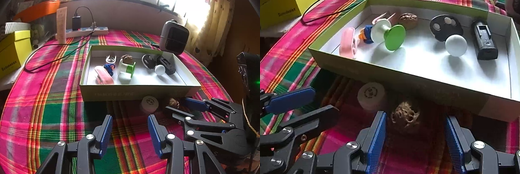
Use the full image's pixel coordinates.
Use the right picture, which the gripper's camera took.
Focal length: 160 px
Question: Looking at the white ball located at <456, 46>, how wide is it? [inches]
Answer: about 1.0 in

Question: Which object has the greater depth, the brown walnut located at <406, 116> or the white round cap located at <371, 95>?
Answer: the white round cap

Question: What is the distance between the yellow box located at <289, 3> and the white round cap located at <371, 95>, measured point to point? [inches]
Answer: about 16.9 in

